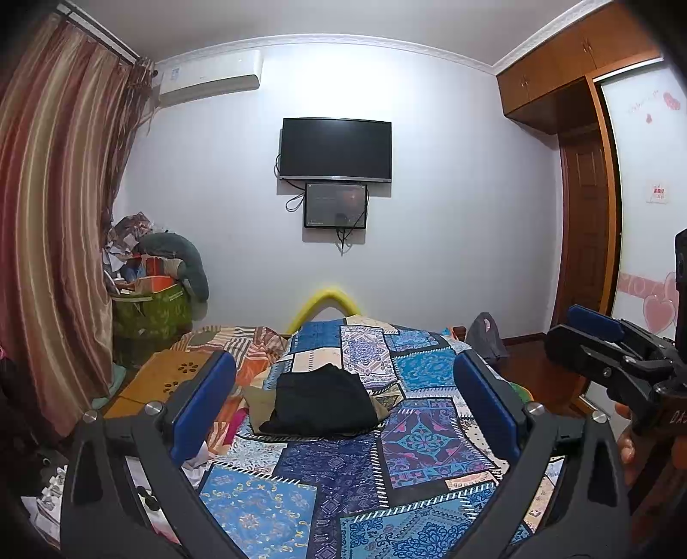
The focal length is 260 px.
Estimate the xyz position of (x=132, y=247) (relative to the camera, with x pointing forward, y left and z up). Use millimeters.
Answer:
(1358, 1439, 207)

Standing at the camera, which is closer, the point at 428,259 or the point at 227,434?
the point at 227,434

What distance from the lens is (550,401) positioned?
118.2cm

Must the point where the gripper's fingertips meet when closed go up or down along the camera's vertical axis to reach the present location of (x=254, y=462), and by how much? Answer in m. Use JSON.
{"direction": "down", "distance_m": 0.314}

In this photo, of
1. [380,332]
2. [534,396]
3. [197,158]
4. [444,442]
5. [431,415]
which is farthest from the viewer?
[197,158]

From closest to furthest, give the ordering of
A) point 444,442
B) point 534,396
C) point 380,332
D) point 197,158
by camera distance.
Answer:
point 444,442, point 380,332, point 534,396, point 197,158

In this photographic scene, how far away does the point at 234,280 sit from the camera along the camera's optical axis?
173.1 cm

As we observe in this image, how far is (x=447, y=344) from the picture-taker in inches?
35.96

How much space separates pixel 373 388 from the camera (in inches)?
29.20

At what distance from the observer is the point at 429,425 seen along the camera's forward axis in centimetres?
51.4

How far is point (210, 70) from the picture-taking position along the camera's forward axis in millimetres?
1309

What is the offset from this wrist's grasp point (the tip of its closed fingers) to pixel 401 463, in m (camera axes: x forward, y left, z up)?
(0.259, -0.104, -0.304)

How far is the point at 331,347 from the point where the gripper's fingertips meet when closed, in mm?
817

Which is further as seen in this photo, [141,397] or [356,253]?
[356,253]

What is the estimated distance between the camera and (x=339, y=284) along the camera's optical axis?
1810mm

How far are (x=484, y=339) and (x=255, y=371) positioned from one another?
62.67 inches

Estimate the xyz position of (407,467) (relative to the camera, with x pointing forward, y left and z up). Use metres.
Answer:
(0.375, -0.112, -0.338)

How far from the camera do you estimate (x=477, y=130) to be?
1704 millimetres

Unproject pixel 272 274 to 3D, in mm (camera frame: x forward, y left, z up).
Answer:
(1753, 487, 24)

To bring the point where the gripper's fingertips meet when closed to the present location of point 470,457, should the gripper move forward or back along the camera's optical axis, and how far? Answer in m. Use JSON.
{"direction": "forward", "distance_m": 0.252}

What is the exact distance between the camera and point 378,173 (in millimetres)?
1639

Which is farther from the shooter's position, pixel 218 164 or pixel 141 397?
pixel 218 164

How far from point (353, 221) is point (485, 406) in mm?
1630

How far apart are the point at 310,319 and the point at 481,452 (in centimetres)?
150.8

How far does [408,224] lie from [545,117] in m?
1.66

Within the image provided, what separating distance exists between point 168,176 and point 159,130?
45.3 cm

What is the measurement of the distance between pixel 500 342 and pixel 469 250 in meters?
0.75
